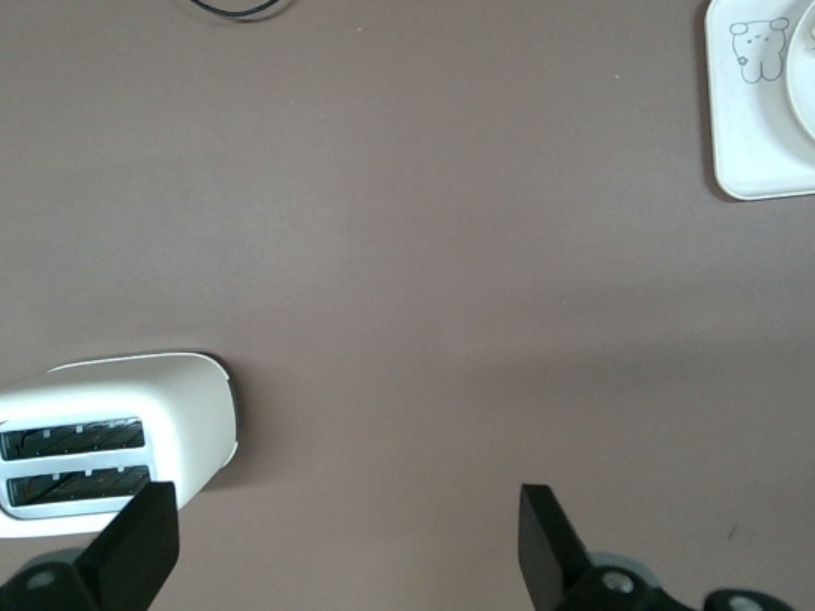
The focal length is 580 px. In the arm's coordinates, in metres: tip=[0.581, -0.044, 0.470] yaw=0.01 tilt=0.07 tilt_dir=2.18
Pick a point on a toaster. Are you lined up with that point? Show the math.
Toaster: pixel (80, 440)
Spot straight below the gripper: (394, 343)
Error right in the image ≈ -0.278 m
Error up in the image ≈ -0.067 m
Image right, in the arm's axes = (cos(yaw), sin(yaw)) = (cos(0.01), sin(0.01)) = (1.000, 0.010)
Image up, in the arm's axes = (-sin(yaw), cos(yaw)) = (-0.010, 1.000)
Move = error right × image right + error up × image up = -0.278 × (1.000, 0.010) + (-0.067) × (-0.010, 1.000) = (-0.277, -0.070) m
New position = tip + move = (0.581, -0.044) + (-0.277, -0.070) = (0.304, -0.114) m
Length of the move = √((-0.277)² + (-0.070)²) = 0.286 m
Lined up (within 0.02 m)? 0.286 ≥ 0.02, so no
